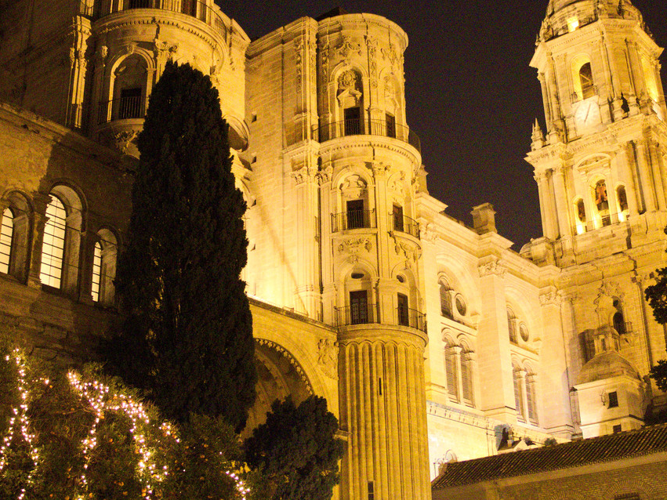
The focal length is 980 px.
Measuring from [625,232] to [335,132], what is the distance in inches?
858

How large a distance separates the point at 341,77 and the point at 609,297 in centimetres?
2080

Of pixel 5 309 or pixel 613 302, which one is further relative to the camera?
pixel 613 302

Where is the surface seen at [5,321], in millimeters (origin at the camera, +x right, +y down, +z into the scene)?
(-7215, 1567, 21730)

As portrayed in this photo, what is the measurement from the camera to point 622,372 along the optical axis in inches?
1727

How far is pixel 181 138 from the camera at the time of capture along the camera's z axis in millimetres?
23708

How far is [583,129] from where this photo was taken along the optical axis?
54128mm

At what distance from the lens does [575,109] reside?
181ft

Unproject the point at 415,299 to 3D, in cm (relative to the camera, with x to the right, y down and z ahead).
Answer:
(274, 165, 3256)

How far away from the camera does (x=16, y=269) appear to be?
23.0 m

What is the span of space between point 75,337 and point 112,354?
1.84 metres

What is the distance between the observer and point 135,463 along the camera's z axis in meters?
17.5

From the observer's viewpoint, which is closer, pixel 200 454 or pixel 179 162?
pixel 200 454

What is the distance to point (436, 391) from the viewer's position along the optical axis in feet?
131

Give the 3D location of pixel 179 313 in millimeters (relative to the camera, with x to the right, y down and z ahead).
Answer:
(-3442, 1424, 22092)

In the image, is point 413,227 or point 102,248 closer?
point 102,248

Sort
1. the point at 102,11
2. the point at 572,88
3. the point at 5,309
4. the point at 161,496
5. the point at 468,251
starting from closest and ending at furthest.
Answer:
the point at 161,496
the point at 5,309
the point at 102,11
the point at 468,251
the point at 572,88

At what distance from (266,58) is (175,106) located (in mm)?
13770

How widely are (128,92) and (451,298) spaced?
2089 cm

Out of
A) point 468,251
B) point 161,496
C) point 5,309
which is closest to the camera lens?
point 161,496

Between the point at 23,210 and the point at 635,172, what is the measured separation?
3603 cm

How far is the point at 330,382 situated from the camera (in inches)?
1193

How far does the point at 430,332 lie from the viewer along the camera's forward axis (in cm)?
4060
